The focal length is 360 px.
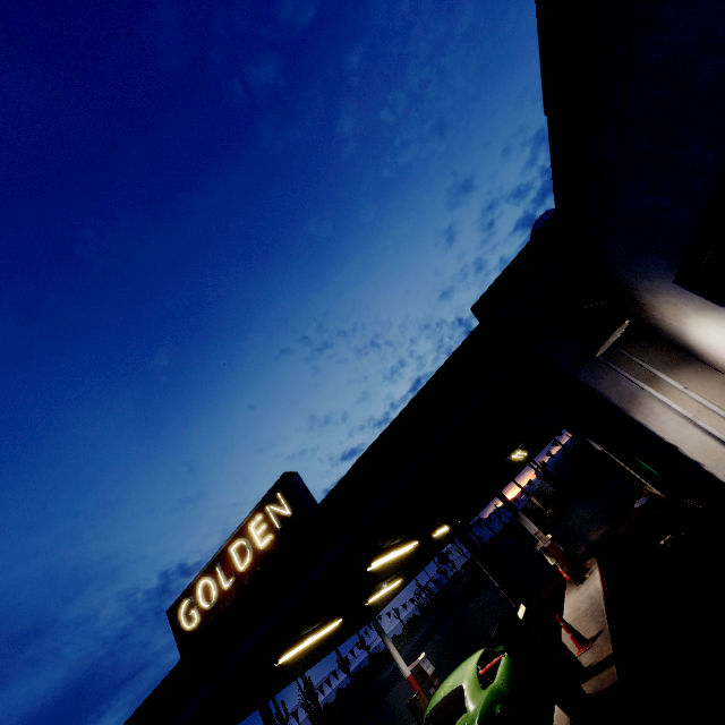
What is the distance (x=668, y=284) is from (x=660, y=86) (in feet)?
6.39

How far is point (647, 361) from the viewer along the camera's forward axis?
13.8 feet

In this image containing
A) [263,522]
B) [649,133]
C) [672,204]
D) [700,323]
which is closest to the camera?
[649,133]

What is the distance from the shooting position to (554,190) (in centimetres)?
304

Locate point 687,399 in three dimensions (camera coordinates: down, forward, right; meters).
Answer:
(0.40, 3.95, 3.53)

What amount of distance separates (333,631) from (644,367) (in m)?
13.8

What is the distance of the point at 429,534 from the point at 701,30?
510 inches

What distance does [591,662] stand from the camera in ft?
23.0

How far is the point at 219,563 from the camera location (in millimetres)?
9336

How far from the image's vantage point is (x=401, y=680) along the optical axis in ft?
88.0

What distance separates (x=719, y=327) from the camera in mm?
3186

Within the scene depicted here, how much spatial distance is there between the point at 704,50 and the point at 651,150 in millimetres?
653

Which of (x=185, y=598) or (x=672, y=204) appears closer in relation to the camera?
(x=672, y=204)

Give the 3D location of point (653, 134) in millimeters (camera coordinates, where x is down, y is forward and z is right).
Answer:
(-1300, 2064, 1655)

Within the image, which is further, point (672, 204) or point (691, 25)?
point (672, 204)

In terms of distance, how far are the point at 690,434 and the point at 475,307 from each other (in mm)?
2814

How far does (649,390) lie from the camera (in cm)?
402

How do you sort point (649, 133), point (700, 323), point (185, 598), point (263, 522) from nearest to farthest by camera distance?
1. point (649, 133)
2. point (700, 323)
3. point (263, 522)
4. point (185, 598)

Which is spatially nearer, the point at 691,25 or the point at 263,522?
the point at 691,25

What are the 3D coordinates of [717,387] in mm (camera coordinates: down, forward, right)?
(270, 3842, 3764)

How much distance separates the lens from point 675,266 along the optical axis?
2.91 metres

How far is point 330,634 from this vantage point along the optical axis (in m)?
12.8

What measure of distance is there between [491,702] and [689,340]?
23.9 feet
